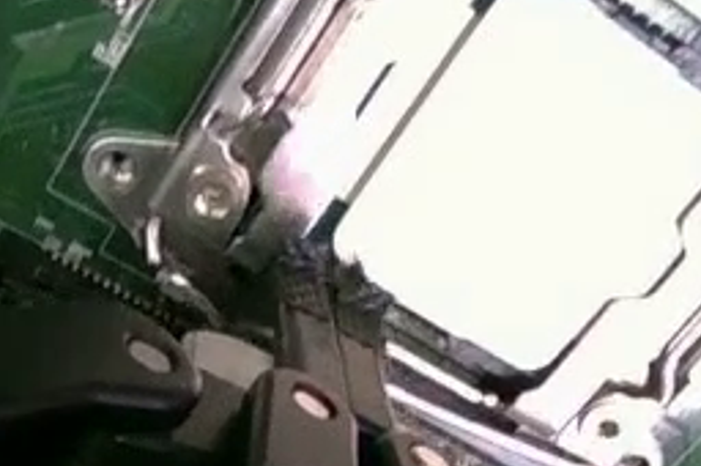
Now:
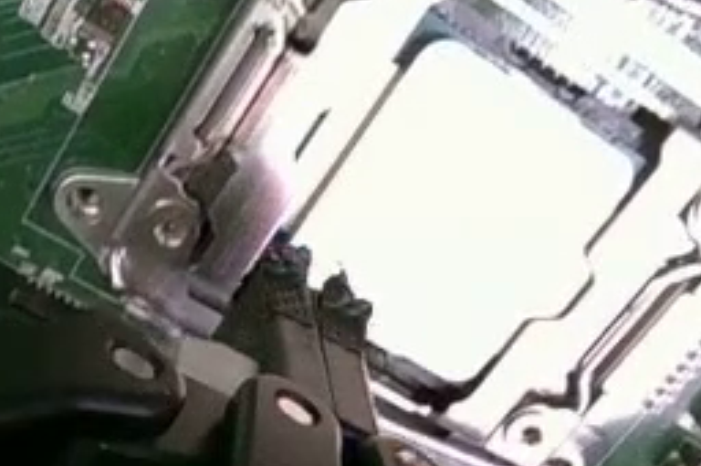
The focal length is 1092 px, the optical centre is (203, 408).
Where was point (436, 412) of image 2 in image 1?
[504, 403]
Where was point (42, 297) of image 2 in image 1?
[67, 275]
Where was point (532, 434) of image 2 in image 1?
[609, 428]
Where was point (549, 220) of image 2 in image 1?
[638, 188]
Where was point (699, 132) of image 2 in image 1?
out of view
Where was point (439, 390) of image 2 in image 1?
[507, 379]
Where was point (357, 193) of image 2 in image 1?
[425, 156]
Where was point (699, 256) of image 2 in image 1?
out of view
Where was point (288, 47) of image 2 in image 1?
out of view
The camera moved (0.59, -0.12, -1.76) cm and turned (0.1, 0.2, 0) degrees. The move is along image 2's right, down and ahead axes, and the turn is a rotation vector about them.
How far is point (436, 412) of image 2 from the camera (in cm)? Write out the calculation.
In image 1: (504, 403)
Lens distortion: small
Corrected for the turn = (504, 403) rotated by (-0.1, -0.2, 0) degrees = (500, 405)
Disparity in x = 500 - 436 = 64 px
Pixels from centre = 500 - 203 = 297 px
Depth = (focal length * move right - pixels from centre * move ahead) / disparity = (1092 * 0.59 - 297 * (-1.76)) / 64 = (644.28 - (-522.72)) / 64 = 1167 / 64 = 18.2 cm
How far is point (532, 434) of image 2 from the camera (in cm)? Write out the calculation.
In image 1: (609, 428)
Lens distortion: small
Corrected for the turn = (609, 428) rotated by (-0.1, -0.2, 0) degrees = (605, 430)
Disparity in x = 605 - 532 = 73 px
Pixels from centre = 605 - 203 = 402 px
Depth = (focal length * move right - pixels from centre * move ahead) / disparity = (1092 * 0.59 - 402 * (-1.76)) / 73 = (644.28 - (-707.52)) / 73 = 1351.8 / 73 = 18.5 cm
